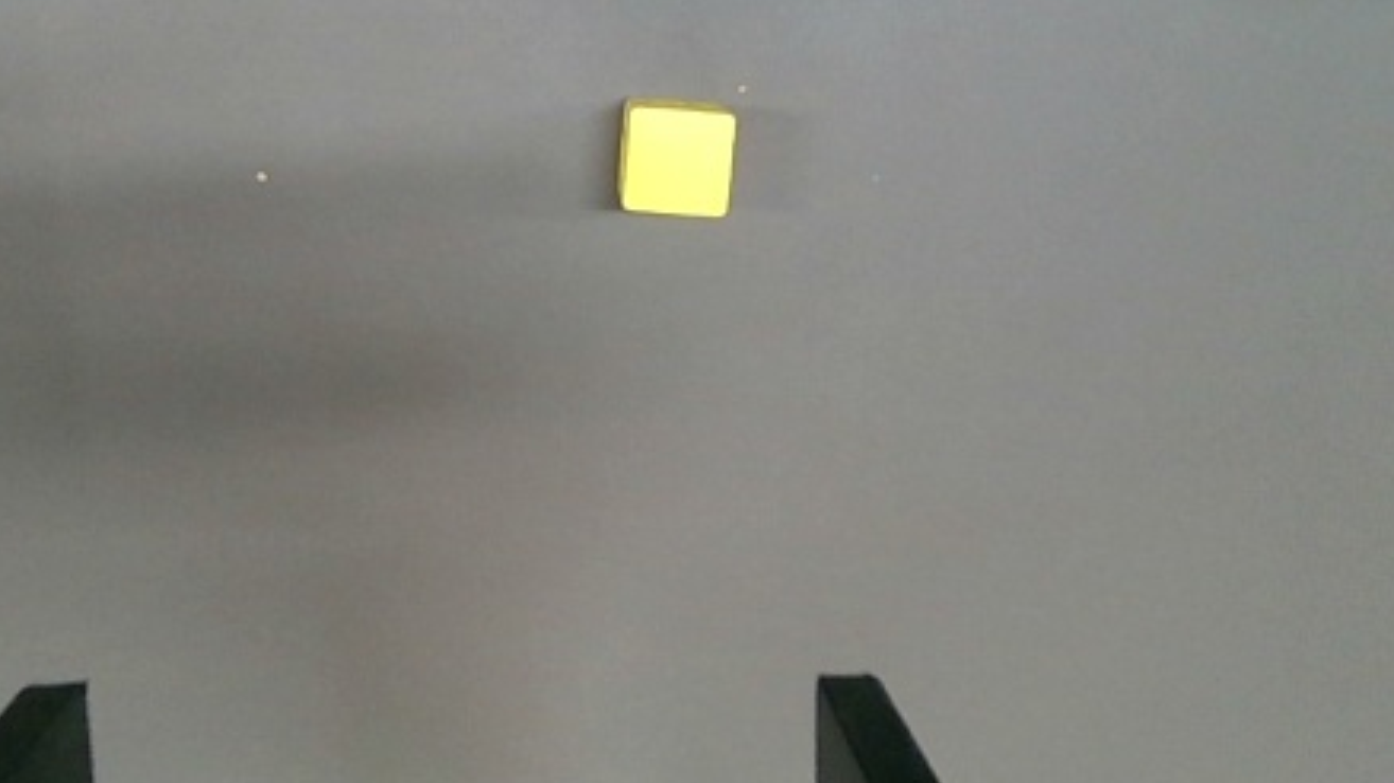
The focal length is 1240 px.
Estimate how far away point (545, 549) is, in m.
0.67
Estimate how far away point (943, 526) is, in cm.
66.1
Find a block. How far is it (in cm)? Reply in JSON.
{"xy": [679, 157], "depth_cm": 58.4}
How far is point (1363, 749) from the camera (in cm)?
68.2
